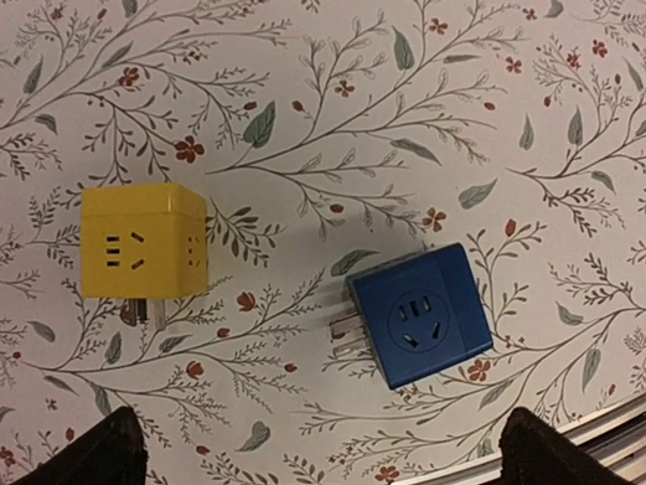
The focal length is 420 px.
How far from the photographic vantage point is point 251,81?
0.264m

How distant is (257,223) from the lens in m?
0.260

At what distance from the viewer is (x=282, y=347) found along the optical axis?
25.7cm

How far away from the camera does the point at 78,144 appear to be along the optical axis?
0.854 feet

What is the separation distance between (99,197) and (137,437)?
14.7 centimetres

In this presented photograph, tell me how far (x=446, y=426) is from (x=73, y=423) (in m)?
0.261

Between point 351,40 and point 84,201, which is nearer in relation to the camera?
point 84,201

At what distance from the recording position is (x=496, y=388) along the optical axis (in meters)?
0.258

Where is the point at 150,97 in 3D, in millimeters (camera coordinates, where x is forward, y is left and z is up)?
(263, 119, 99)

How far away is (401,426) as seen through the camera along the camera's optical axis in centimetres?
25.6

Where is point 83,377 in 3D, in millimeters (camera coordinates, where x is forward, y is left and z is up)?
(253, 166, -96)

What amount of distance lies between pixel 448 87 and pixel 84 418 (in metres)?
0.345

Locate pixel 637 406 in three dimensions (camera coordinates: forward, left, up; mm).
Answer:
(260, -254, -136)

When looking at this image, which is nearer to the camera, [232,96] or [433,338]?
[433,338]

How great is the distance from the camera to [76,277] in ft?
0.840

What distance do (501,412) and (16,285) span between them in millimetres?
357

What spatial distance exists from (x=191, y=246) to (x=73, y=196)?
0.372 ft

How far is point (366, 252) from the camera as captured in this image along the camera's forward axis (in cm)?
26.1

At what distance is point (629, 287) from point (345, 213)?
8.86 inches

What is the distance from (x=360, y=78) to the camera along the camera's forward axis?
0.266m
